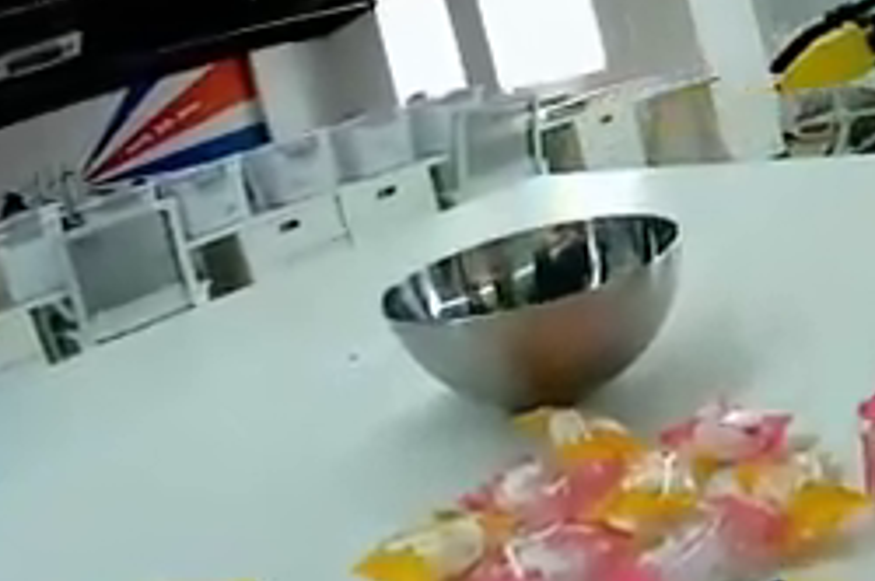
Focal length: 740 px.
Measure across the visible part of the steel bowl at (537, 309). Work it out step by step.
Actual size ≈ 16.4 cm
Edges: (405, 349), (678, 286)
Size in pixels = √((678 − 405)² + (349 − 286)²) = 280 px
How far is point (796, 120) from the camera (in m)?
4.32
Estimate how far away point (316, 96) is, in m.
6.11
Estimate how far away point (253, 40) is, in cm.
595.1
